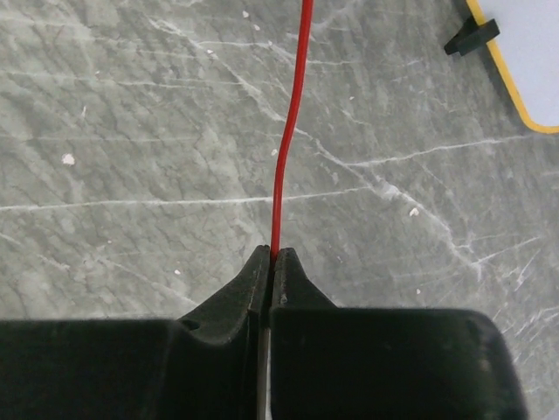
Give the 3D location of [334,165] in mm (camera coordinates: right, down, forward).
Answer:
(43, -34, 295)

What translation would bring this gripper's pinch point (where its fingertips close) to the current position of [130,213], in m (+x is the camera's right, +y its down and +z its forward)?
(-0.095, -0.016, 0.097)

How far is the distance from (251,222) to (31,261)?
13.9cm

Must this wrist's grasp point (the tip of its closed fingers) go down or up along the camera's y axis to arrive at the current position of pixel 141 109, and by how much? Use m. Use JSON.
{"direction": "up", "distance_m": 0.080}

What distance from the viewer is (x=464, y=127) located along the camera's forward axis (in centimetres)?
33.6

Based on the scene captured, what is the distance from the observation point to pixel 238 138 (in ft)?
0.867

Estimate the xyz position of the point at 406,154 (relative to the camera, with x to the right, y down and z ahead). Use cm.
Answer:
(10.8, -4.7, 31.8)

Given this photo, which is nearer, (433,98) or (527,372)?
(433,98)

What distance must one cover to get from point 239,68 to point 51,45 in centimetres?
11.0

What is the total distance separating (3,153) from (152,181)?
3.20 inches

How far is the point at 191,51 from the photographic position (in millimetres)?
244

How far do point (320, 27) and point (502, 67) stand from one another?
16.3 cm

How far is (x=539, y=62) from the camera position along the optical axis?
296 millimetres

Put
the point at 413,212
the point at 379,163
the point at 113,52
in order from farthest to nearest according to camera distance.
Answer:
the point at 413,212, the point at 379,163, the point at 113,52

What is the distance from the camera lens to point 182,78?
0.802 ft

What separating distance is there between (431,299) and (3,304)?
335mm

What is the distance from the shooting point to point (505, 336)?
406 millimetres

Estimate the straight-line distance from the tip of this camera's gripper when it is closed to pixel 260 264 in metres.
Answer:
0.032

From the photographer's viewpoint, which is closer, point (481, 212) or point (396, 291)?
point (396, 291)

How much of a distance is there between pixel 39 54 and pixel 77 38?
0.073 feet

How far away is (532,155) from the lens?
1.229 feet

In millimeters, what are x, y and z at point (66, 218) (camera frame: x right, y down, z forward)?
(-130, 5, 234)

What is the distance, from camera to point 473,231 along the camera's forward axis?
0.362 meters

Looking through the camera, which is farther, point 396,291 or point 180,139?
point 396,291

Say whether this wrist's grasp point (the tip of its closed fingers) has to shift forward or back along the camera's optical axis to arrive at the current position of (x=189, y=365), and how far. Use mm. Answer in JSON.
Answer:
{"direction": "back", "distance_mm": 110}

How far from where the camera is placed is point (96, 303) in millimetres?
248

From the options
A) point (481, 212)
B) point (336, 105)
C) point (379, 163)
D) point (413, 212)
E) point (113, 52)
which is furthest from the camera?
point (481, 212)
